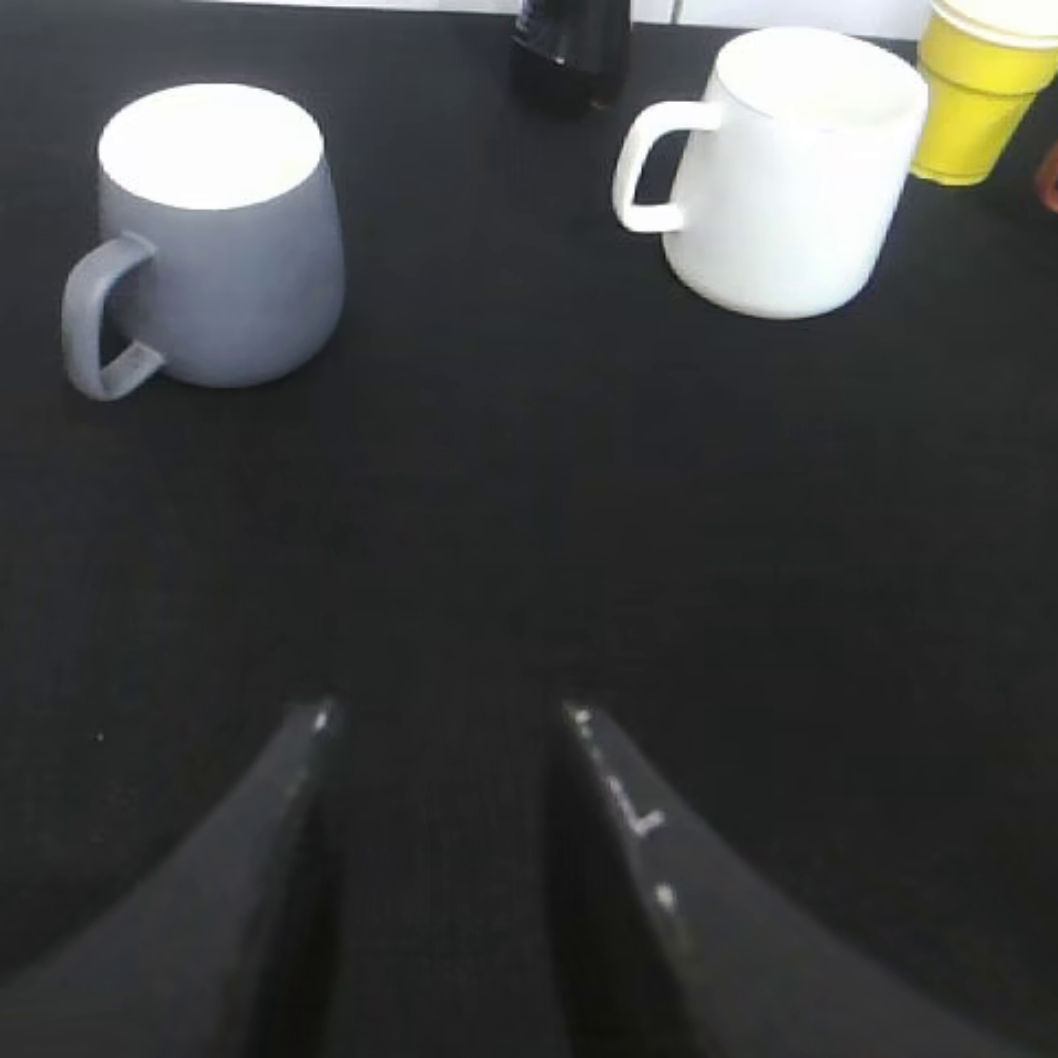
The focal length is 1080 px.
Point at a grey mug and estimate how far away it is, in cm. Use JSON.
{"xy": [219, 239], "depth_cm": 36.3}
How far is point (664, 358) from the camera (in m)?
0.432
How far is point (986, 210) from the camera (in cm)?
51.6
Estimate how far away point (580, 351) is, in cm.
43.2
